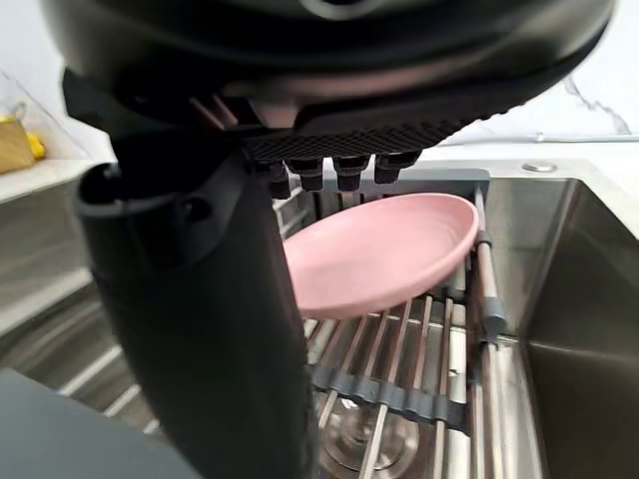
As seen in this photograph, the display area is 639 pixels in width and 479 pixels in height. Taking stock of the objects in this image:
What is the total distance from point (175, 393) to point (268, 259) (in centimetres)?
3.0

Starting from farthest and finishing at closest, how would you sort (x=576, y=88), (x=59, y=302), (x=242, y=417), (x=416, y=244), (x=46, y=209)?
(x=46, y=209), (x=576, y=88), (x=416, y=244), (x=59, y=302), (x=242, y=417)

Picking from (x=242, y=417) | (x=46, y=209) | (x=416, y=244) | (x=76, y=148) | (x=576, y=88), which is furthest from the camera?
(x=76, y=148)

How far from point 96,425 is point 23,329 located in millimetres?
126

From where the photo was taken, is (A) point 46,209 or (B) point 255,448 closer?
(B) point 255,448

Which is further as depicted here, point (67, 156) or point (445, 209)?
point (67, 156)

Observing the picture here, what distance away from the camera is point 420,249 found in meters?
0.258

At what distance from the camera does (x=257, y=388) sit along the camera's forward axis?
6.3cm

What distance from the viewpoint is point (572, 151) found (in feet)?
1.270

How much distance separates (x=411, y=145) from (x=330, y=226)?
0.281 metres

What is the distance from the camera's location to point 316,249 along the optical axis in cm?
33.7

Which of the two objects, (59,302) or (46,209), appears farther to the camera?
(46,209)

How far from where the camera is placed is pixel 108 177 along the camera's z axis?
49 millimetres

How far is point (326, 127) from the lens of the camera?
0.059m

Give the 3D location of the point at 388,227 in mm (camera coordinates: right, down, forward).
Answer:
(66, -16, 309)

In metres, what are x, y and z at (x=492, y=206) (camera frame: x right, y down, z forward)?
(0.178, -0.039, 0.318)

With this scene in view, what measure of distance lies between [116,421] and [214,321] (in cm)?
10.4

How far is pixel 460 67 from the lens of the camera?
4.5 centimetres

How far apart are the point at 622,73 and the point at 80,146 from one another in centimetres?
102.1

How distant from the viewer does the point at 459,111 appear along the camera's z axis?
5.5 centimetres

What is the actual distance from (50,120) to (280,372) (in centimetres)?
99.4

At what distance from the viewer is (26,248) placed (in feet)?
1.603

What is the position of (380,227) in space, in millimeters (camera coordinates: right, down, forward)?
(60, -17, 317)
